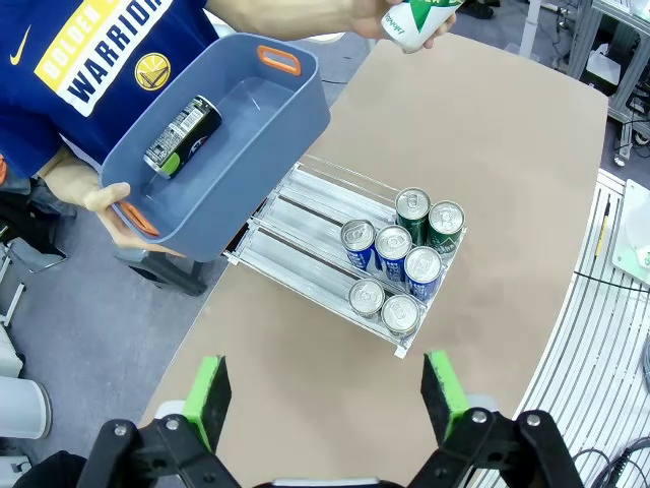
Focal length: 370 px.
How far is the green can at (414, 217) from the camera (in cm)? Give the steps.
True span ≈ 4.2 cm
Edge pixels: (397, 217), (427, 217)
Apparent span = 427 − 397 = 30 px
Depth = focal length × true span / apparent span = 370 × 4.2 / 30 = 51.8 cm
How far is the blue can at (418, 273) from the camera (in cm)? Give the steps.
True span ≈ 4.9 cm
Edge pixels: (405, 273), (441, 273)
Apparent span = 441 − 405 = 36 px
Depth = focal length × true span / apparent span = 370 × 4.9 / 36 = 50.4 cm
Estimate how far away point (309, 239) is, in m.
0.682
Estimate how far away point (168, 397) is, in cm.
64.3
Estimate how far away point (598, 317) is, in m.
0.631
